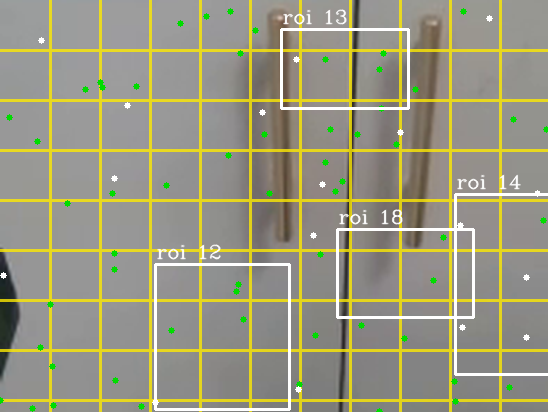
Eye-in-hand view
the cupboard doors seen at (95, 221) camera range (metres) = 0.598
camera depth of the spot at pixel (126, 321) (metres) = 0.644
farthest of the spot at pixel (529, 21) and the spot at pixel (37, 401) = spot at pixel (37, 401)
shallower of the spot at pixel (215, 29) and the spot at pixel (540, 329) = spot at pixel (215, 29)
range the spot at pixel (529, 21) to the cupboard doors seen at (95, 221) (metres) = 0.296
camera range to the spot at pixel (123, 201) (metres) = 0.588
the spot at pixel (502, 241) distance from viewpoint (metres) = 0.579
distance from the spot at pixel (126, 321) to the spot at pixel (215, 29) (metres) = 0.234
